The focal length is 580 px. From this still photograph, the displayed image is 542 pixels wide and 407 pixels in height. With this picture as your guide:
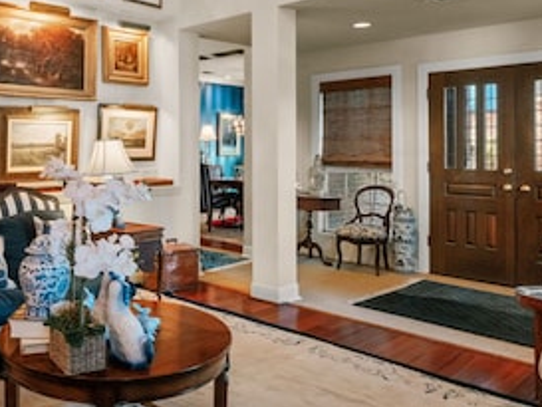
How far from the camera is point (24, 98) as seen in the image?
14.8 ft

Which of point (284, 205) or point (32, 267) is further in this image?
point (284, 205)

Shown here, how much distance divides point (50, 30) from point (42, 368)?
11.2ft

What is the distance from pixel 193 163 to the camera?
19.2 ft

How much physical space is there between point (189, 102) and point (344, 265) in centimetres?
257

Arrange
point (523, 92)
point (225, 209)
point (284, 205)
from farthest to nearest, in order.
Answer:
point (225, 209) > point (523, 92) > point (284, 205)

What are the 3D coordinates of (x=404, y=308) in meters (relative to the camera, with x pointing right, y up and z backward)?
(1.02, -0.83, -5.20)

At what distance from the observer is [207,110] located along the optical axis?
12194mm

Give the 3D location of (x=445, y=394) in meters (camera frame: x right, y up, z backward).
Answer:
(0.87, -0.99, -3.46)

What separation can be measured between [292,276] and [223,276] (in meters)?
1.01

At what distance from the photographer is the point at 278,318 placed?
4.63 meters

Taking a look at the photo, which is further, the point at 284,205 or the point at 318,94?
the point at 318,94

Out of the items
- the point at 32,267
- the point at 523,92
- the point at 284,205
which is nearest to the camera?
the point at 32,267

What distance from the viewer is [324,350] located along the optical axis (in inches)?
157

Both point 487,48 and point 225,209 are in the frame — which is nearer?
point 487,48

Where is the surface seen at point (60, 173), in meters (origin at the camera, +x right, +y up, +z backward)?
(-0.82, 0.11, -2.14)

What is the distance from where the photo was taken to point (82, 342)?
2042mm

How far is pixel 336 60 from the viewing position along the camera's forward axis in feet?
23.4

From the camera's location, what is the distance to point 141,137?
5528mm

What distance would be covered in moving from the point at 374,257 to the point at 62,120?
397cm

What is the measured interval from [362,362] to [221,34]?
11.7ft

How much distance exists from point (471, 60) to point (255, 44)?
2432 mm

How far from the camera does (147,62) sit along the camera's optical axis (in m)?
5.47
